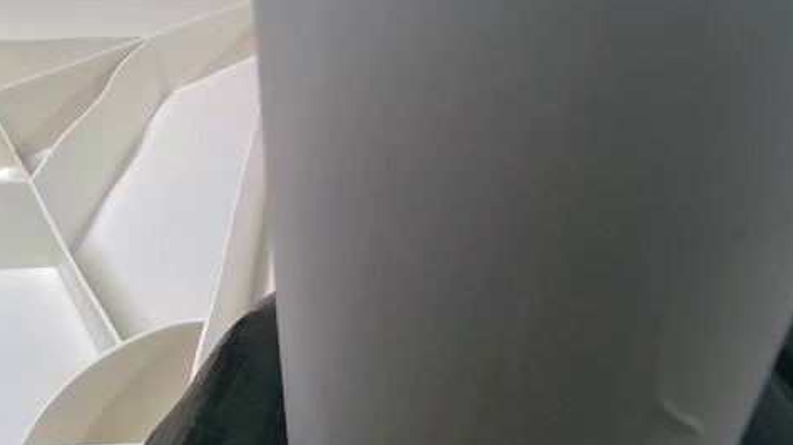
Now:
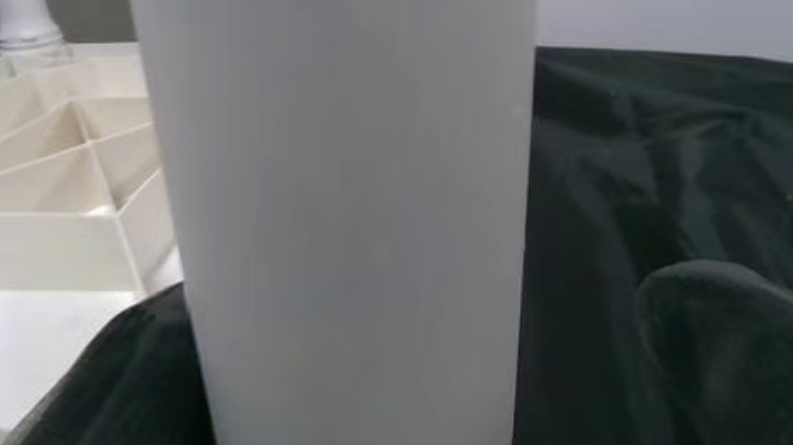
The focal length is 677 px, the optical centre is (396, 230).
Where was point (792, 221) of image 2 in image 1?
hidden
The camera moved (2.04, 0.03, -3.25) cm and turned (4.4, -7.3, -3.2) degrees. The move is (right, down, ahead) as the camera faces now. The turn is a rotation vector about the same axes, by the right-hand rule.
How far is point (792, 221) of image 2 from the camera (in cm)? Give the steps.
Same point in image 1: hidden, so can't triangulate
Depth ~ 30.3 cm
